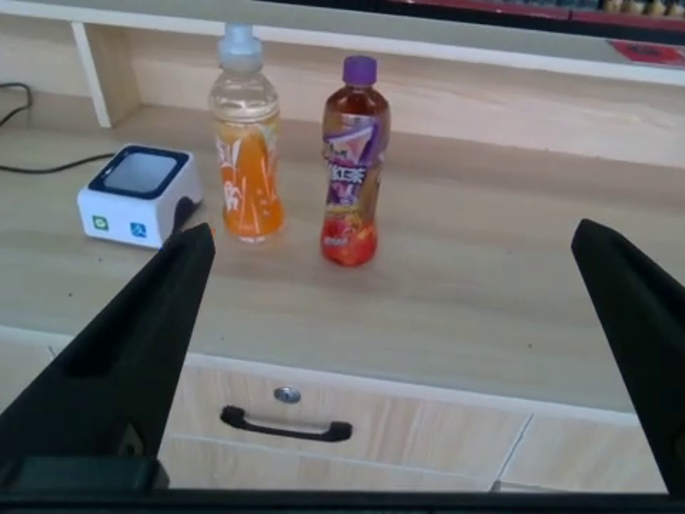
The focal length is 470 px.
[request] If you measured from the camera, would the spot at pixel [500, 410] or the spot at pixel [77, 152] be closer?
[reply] the spot at pixel [500, 410]
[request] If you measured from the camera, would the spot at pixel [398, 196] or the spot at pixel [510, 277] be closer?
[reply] the spot at pixel [510, 277]
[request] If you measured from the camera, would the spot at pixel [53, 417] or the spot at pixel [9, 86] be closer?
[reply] the spot at pixel [53, 417]
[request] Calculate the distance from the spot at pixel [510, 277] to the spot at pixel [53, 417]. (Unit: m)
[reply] 0.481m
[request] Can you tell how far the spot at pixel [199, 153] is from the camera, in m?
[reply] 0.650m
